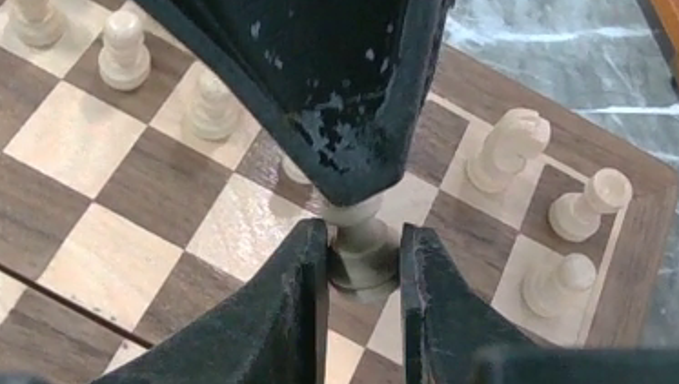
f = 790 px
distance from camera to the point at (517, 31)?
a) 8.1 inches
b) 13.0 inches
b
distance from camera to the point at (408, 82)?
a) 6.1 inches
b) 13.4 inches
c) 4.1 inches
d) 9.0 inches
c
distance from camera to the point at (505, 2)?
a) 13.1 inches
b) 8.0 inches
a
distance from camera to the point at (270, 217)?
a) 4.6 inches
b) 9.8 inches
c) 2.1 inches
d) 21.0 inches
b
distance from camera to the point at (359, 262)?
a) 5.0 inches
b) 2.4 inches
a
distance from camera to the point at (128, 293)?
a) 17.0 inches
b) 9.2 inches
b
